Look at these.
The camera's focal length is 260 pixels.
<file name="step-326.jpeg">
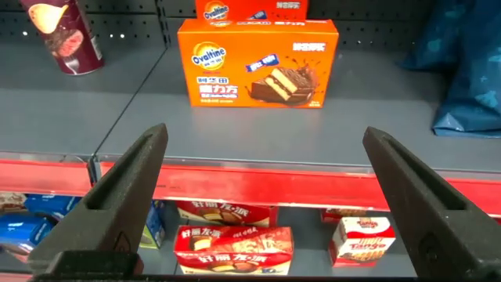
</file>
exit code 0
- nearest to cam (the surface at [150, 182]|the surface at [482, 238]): surface at [482, 238]
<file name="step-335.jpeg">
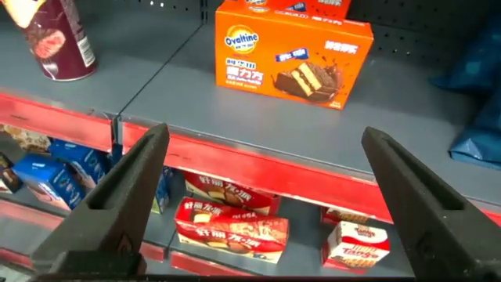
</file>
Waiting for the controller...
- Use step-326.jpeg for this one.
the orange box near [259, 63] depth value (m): 0.310
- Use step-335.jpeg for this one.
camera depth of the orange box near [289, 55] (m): 0.313
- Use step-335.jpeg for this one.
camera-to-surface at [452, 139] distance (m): 0.330
